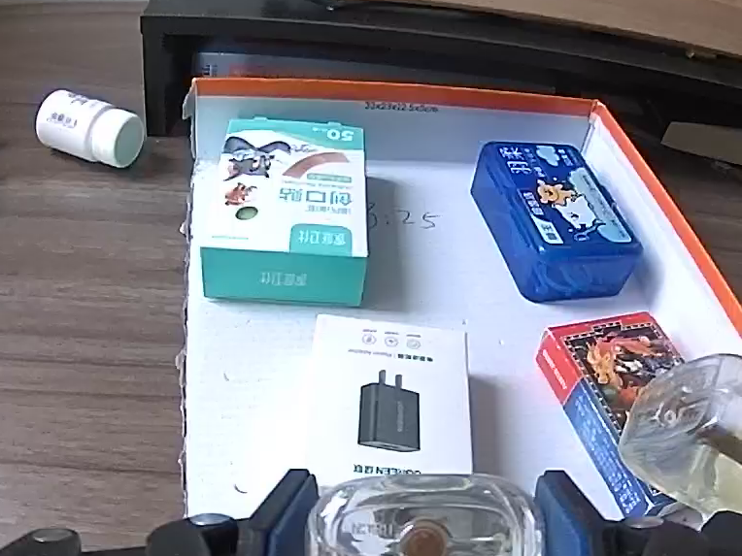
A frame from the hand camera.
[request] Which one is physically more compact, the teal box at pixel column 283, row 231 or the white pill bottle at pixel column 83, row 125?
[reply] The white pill bottle
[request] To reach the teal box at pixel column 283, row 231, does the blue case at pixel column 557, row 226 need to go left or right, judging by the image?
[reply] Left
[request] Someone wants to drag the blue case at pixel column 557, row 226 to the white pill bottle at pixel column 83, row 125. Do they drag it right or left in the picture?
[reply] Left
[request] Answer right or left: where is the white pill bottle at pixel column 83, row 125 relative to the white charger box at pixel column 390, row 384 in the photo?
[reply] Left
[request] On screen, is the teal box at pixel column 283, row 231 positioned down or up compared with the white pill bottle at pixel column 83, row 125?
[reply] Down
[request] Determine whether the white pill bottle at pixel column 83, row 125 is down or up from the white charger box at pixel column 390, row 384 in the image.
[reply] Up
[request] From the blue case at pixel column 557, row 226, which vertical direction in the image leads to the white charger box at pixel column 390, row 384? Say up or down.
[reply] Down
